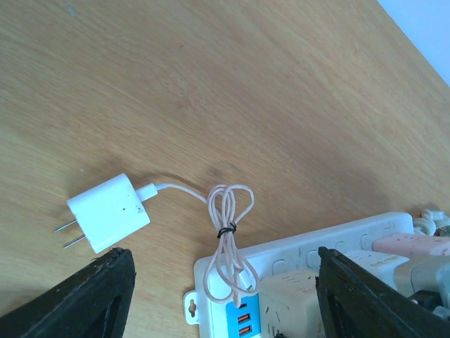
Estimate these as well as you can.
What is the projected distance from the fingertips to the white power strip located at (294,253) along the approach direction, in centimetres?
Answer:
The remaining forward travel before the fingers are even with the white power strip located at (294,253) is 12.7 cm.
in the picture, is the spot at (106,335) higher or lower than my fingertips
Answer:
In the picture, the spot at (106,335) appears lower than the fingertips.
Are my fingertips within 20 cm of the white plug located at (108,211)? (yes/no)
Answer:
Yes.
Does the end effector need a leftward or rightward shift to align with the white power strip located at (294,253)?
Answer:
For alignment with the white power strip located at (294,253), the direction of travel is right.
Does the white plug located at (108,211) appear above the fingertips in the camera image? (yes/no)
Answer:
Yes.
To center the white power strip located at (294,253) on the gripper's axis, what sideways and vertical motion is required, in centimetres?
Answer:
In the end effector's frame, pointing the fingers straight at the white power strip located at (294,253) calls for a shift of 6.5 cm to the right and 11.4 cm down.
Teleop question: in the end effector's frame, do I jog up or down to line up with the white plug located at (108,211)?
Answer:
For pointing at the white plug located at (108,211), the required vertical shift in the gripper's own frame is down.
